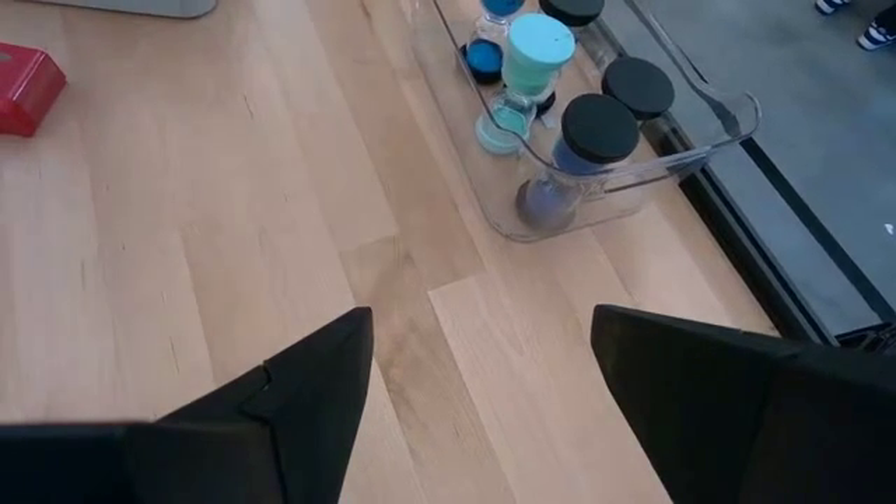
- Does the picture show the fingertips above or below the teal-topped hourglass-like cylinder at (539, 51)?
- below
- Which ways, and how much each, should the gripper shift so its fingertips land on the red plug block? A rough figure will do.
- 29 cm to the left, then 6 cm up, then 23 cm forward
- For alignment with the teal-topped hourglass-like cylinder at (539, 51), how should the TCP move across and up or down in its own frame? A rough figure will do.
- 5 cm to the right, then 7 cm up
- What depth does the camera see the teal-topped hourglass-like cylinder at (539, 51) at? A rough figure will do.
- around 29 cm
